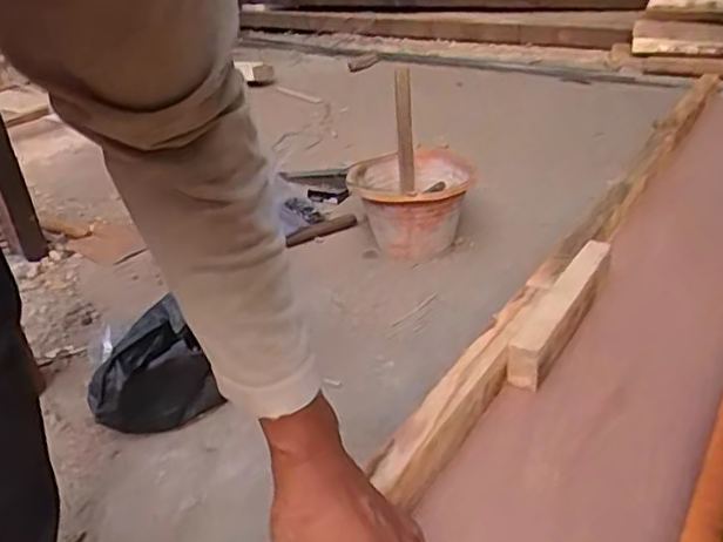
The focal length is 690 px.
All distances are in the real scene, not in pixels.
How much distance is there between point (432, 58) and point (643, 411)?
2238 mm

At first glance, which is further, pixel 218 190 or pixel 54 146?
pixel 54 146

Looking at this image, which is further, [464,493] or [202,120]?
[464,493]

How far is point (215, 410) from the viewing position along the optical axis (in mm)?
988

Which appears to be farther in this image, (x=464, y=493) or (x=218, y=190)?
(x=464, y=493)

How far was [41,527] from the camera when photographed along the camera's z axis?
58.4 centimetres

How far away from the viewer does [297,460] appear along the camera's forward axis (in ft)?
1.481

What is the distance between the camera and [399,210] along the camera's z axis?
1.252 m

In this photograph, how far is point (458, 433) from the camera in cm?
72.7

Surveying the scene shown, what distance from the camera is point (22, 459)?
0.576m

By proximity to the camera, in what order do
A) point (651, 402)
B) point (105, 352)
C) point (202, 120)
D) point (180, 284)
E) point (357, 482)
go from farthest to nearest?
point (105, 352)
point (651, 402)
point (357, 482)
point (180, 284)
point (202, 120)

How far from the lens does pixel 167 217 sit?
415 millimetres

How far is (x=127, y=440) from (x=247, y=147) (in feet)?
2.240

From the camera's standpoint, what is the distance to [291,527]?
446mm

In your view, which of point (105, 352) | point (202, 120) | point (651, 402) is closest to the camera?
point (202, 120)

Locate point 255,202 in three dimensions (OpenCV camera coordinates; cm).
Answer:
(-6.4, -4.1, 41.6)

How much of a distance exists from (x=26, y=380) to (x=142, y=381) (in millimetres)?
365

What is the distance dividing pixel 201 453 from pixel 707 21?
2.239m

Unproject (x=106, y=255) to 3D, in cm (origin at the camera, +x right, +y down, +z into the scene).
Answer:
(-55.2, -3.4, 149.3)

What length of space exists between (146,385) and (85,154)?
1460 millimetres

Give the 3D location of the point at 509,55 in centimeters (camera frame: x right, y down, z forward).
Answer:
(55.2, -80.1, 256.7)

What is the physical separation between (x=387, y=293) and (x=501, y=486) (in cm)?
56.4

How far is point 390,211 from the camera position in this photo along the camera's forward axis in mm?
1271
